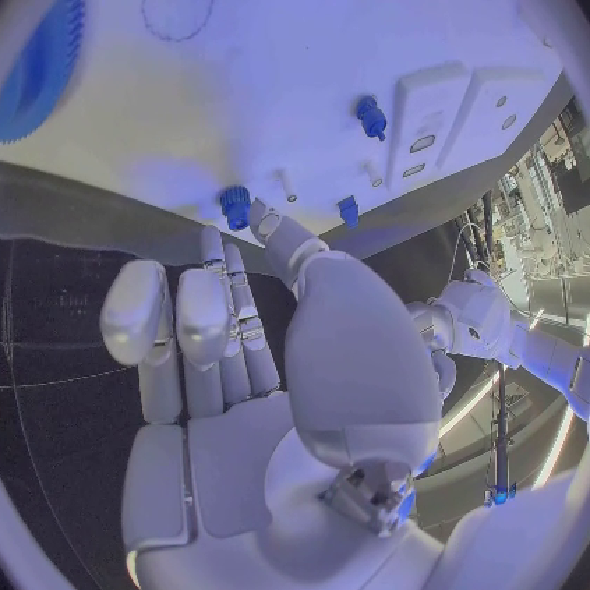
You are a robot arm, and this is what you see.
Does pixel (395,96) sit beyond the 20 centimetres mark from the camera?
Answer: No
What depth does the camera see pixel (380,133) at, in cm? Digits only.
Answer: 8.5
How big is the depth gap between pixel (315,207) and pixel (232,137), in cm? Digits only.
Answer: 10.5
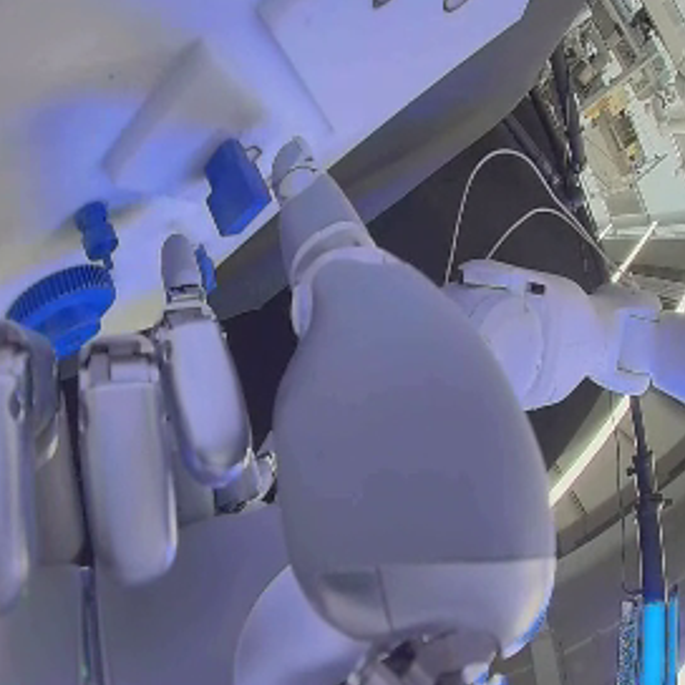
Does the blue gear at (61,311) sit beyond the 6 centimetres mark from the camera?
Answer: Yes
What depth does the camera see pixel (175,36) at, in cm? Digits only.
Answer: 6.9
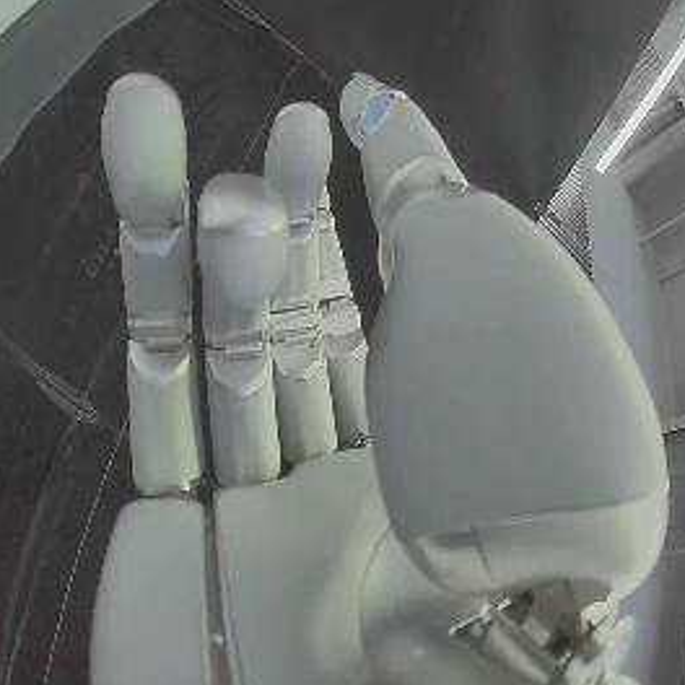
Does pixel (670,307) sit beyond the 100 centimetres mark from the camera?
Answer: Yes
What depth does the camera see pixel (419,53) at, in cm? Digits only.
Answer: 82.8
